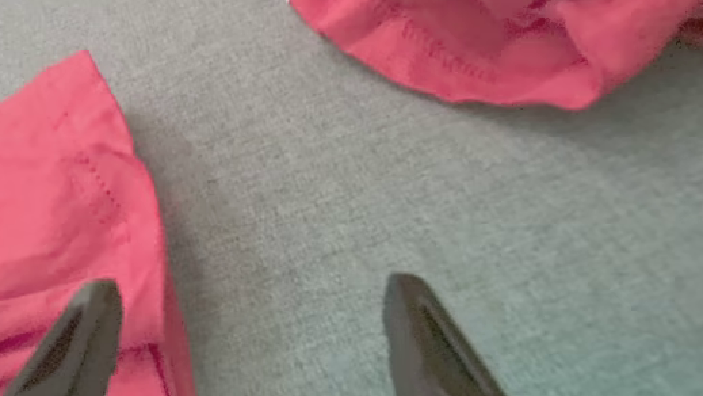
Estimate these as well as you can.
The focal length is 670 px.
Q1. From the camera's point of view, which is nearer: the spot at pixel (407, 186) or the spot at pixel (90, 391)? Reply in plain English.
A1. It looks like the spot at pixel (90, 391) is nearer.

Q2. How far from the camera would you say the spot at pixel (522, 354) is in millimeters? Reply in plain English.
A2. Close to 127 mm.

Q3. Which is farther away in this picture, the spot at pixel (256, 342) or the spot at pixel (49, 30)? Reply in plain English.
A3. It would be the spot at pixel (49, 30).

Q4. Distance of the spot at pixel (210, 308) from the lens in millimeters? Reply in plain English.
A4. I'd say 142 mm.

